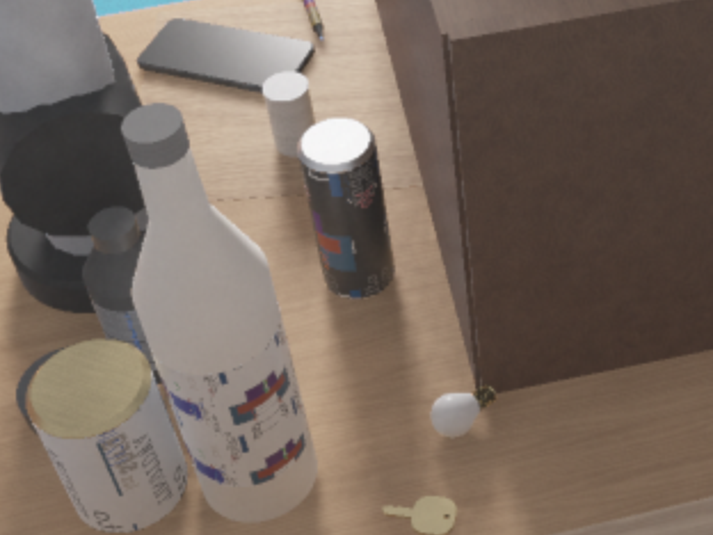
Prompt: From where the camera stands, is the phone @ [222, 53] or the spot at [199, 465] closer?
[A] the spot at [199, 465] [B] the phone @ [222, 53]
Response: A

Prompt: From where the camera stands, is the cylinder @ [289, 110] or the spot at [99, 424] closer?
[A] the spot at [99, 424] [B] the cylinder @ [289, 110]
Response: A

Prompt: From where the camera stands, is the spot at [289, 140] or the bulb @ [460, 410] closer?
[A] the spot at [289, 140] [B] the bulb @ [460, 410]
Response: B

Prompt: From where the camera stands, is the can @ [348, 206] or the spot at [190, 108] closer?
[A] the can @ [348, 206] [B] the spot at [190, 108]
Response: A

